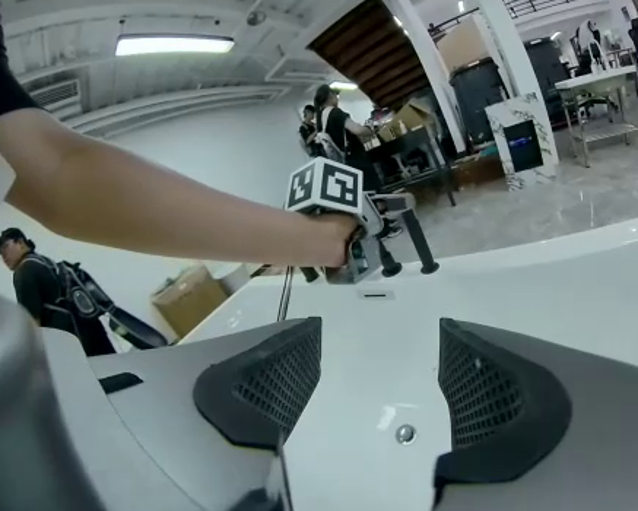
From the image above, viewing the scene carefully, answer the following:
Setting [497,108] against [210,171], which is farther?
[210,171]

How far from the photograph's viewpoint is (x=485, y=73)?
1.406 m

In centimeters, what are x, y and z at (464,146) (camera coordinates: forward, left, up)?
(203.0, -170.6, 127.6)

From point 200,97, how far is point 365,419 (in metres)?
3.590

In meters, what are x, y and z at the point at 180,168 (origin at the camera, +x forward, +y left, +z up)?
(2.756, 1.938, 1.088)

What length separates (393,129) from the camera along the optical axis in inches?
86.71

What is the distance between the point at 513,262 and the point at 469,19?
13.207 feet

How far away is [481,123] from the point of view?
68.26 inches

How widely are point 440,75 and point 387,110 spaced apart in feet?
3.971

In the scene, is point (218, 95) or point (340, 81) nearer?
point (218, 95)

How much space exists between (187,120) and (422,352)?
384.1 cm

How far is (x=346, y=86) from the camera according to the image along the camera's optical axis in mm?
4076

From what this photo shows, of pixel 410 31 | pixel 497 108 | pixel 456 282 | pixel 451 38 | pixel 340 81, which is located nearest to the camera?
pixel 456 282

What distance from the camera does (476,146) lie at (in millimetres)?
1906

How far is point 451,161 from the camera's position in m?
2.149

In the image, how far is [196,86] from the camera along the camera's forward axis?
265.2 cm

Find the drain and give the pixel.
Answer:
[403, 434]

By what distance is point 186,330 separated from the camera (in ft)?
6.286
